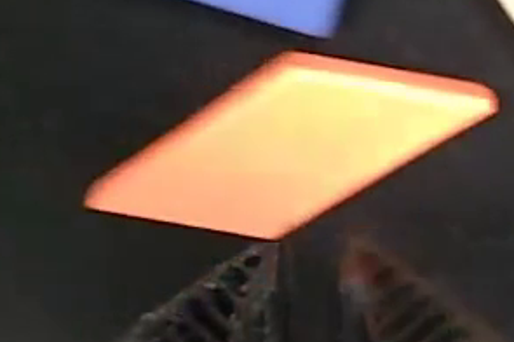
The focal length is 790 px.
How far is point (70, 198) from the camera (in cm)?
15.2
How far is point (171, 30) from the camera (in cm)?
13.5
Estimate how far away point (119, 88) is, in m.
0.140
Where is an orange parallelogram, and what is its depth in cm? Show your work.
Position in the image: (290, 142)
Endpoints: (248, 77), (325, 210)
Apparent size = √((325 - 248)² + (210 - 77)²) = 154 px
Real size ≈ 2.9 cm
Depth = focal length · real size / apparent size = 790 · 2.9 / 154 = 14.9 cm
